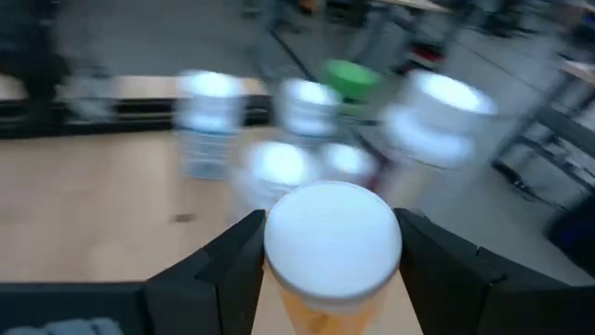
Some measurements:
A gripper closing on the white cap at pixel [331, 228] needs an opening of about four centimetres.
